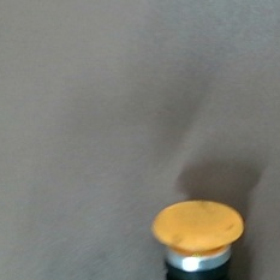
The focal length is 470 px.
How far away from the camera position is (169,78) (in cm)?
21.5

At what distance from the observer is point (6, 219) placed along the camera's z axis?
9.59 inches

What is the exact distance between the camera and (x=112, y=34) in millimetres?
216

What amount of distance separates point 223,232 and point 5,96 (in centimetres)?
12.0

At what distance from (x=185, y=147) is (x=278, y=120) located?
4.5 cm

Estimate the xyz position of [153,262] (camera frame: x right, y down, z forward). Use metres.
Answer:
(0.007, 0.062, 0.235)

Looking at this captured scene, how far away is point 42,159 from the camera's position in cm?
23.4

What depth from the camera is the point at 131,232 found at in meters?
0.234

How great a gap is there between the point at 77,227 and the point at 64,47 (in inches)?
3.44

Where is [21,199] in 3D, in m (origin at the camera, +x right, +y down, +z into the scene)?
(-0.057, 0.029, 0.240)

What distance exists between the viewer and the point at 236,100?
8.33 inches

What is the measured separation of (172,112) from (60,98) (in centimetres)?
5.3

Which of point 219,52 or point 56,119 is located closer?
point 219,52

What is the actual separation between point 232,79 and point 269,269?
96 mm

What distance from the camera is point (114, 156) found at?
0.227 m

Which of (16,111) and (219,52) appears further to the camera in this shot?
(16,111)

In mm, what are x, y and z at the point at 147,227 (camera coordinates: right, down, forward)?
(4, 43, 232)

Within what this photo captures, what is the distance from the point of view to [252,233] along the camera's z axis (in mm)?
223

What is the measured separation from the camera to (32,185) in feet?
0.780

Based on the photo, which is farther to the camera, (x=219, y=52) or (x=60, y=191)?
(x=60, y=191)
